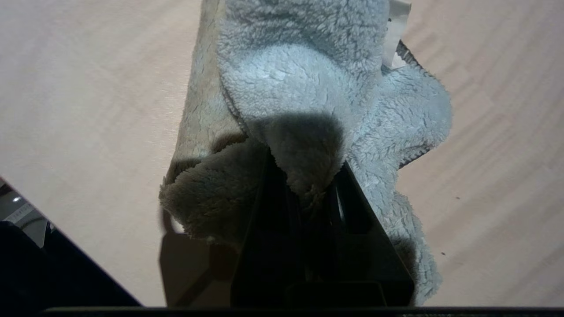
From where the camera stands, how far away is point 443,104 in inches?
4.91

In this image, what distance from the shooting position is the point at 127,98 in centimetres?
13.4

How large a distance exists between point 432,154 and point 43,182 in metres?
0.19

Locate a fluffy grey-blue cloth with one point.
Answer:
[309,75]

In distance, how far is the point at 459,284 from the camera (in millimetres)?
156

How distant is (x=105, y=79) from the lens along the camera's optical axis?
0.435 ft

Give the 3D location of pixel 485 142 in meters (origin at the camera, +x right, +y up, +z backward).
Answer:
(0.112, 0.010, -0.155)

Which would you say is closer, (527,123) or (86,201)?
(86,201)

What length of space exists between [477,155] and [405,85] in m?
0.07

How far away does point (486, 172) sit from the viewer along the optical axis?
0.15m

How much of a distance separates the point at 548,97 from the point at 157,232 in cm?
22.2

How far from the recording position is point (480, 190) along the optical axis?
155 mm

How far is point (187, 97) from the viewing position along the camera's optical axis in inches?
5.31

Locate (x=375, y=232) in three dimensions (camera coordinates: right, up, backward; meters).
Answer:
(0.027, -0.021, -0.082)

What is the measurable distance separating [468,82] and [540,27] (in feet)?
0.17

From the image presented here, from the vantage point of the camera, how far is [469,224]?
0.16 meters

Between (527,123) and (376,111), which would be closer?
(376,111)

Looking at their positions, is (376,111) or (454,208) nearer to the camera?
(376,111)
